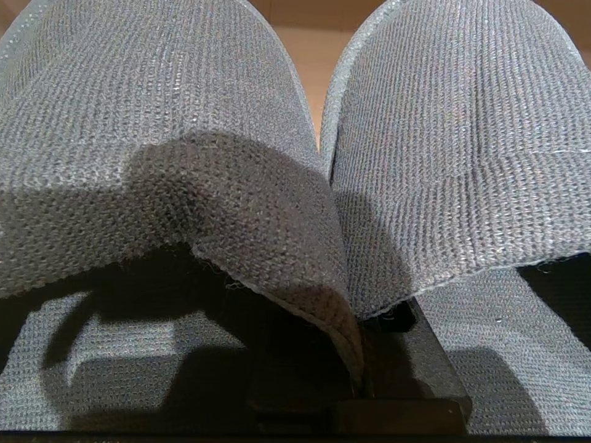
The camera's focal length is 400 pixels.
Q1. What's the camera's distance to pixel x=304, y=49 in cm?
A1. 67.9 cm

Q2. Let me know the depth of pixel x=313, y=61. Give it in cm.
A2. 67.7 cm

Q3. Find out if pixel x=299, y=48 is farther than 90 cm from the camera
True or false?
A3. false

Q4. What's the range from the camera to pixel x=303, y=40 in cm?
A4. 68.1 cm

Q5. need distance pixel x=303, y=40 to pixel x=299, y=48
Give it in cm.
A5. 1.7 cm

